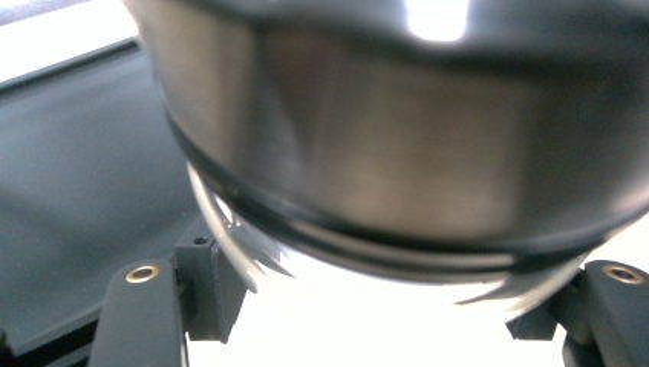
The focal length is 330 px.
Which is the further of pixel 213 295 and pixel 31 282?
pixel 31 282

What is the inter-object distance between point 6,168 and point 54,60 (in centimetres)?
11.2

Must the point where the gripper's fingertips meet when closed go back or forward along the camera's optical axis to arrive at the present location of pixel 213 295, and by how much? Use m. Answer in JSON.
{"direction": "back", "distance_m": 0.040}

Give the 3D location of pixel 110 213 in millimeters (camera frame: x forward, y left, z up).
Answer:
(204, 132, -18)

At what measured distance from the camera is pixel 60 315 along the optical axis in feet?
0.56

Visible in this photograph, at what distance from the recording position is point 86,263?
18.6 centimetres

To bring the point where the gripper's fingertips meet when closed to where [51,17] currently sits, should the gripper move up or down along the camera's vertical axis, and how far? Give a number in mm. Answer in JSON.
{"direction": "up", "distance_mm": 161}

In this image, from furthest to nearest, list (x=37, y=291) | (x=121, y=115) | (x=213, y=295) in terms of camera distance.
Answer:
(x=121, y=115) > (x=37, y=291) > (x=213, y=295)

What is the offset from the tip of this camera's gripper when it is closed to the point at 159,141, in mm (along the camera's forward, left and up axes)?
(121, 126, 38)

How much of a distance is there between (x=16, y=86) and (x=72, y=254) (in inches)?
6.47

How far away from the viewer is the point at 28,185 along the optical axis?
8.29 inches

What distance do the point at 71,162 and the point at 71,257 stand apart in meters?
0.07

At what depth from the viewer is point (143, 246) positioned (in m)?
0.19

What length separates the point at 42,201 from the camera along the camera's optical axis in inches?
8.10

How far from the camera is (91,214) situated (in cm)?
20.3

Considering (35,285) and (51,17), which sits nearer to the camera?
(35,285)

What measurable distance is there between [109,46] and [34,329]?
232 mm

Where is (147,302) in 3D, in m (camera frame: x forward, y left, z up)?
(0.061, 0.033, -0.022)

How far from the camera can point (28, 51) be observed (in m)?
0.28

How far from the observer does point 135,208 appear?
20.6cm

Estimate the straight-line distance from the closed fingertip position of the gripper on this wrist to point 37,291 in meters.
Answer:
0.18

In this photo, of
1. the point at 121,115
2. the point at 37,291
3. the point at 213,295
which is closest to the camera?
the point at 213,295

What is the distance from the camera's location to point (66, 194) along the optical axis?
0.21 m

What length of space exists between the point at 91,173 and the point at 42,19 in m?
0.20

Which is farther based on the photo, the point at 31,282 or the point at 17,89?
the point at 17,89

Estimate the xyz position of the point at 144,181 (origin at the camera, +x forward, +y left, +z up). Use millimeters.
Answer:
(217, 118, 2)
